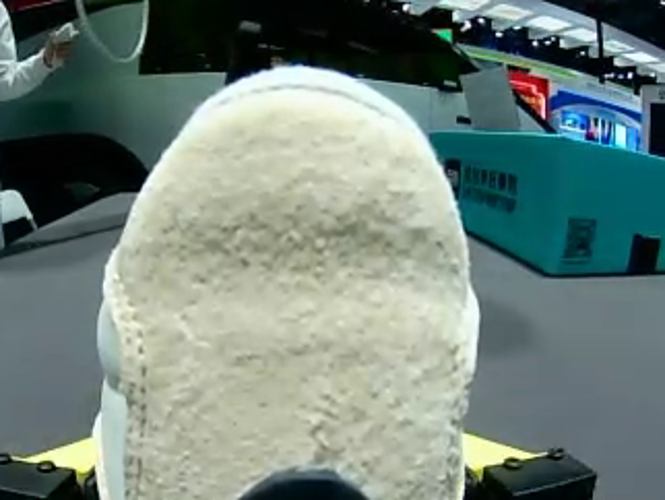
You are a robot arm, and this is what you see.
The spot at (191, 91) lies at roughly 236.8 cm from the camera.
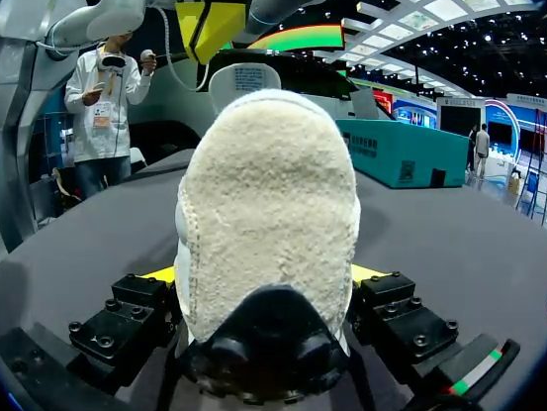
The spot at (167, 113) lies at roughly 223.6 cm from the camera.
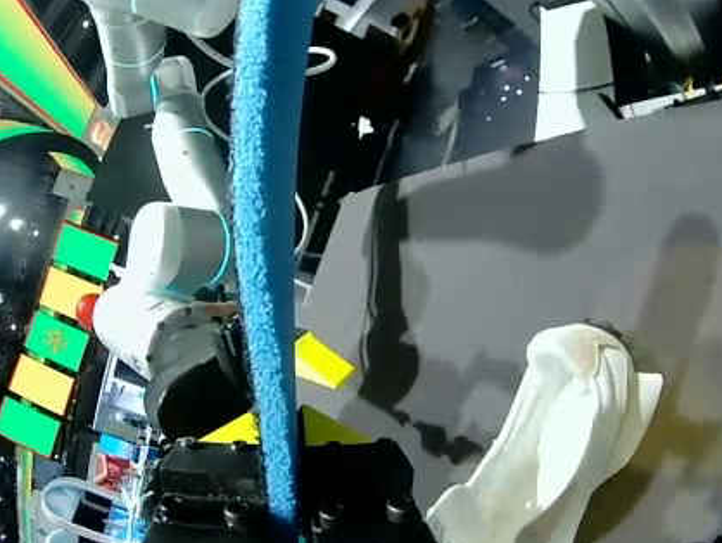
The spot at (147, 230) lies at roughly 37.1 cm from the camera.
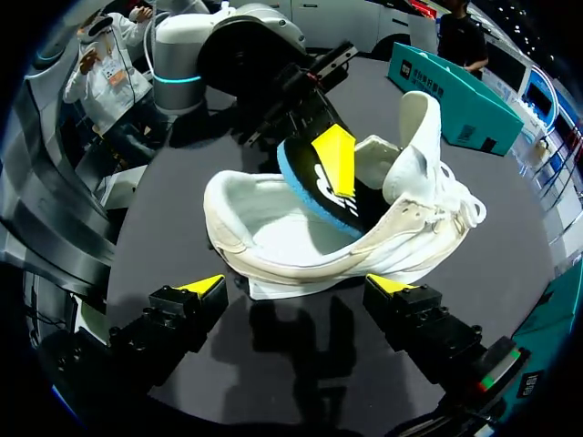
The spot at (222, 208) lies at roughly 9.6 cm from the camera.
